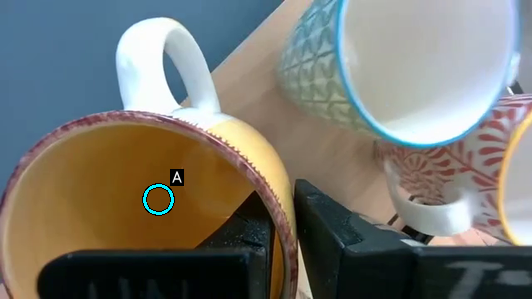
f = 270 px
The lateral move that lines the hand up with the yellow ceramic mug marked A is 6 cm left.
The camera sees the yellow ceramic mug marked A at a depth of 14 cm.
